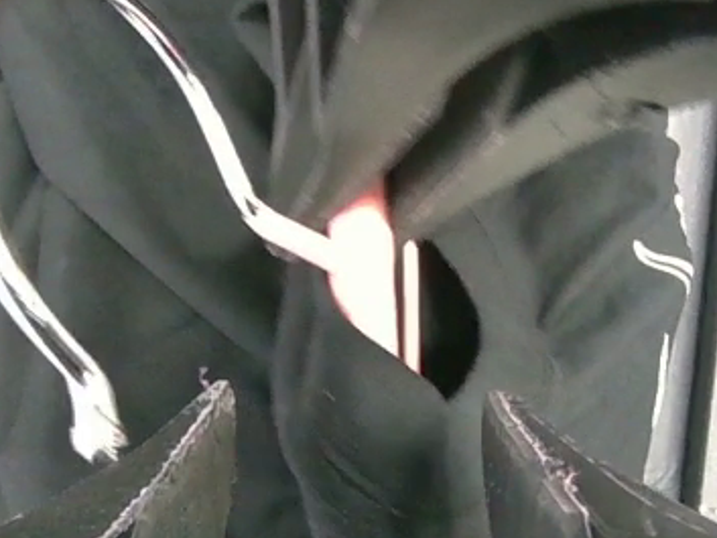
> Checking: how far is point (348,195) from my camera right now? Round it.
6 inches
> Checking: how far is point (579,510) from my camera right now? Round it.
3 inches
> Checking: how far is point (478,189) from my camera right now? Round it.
6 inches
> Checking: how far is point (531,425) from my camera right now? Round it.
5 inches
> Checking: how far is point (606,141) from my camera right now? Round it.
12 inches
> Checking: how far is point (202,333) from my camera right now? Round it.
12 inches
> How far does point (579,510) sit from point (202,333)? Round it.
9 inches
